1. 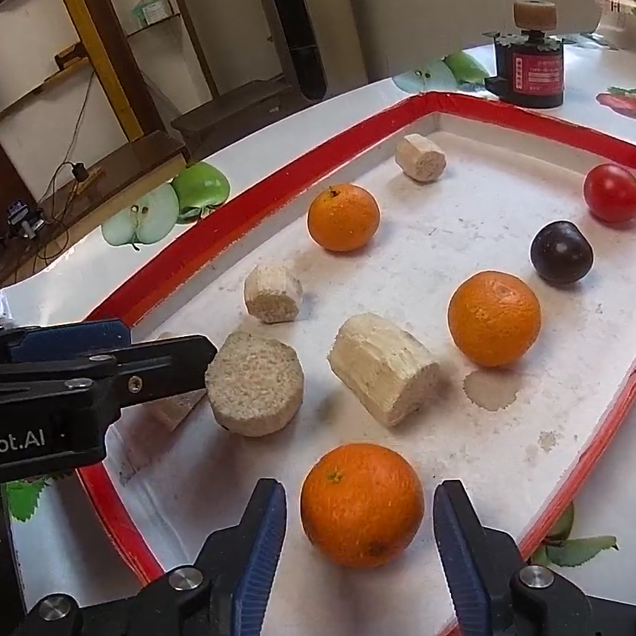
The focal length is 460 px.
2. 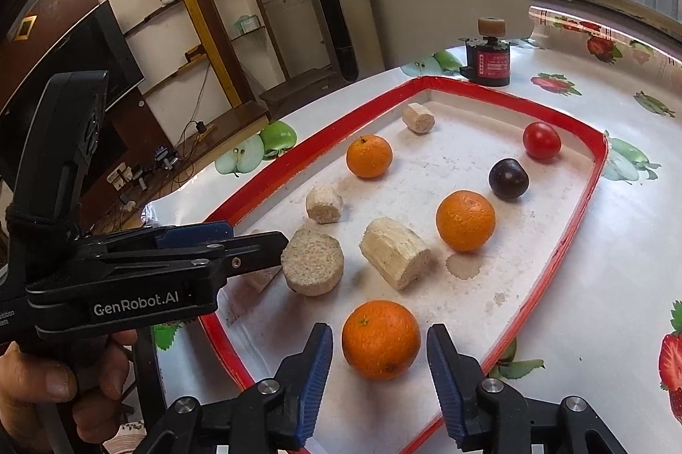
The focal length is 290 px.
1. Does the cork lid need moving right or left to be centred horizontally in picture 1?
left
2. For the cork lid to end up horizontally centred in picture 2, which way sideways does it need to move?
left
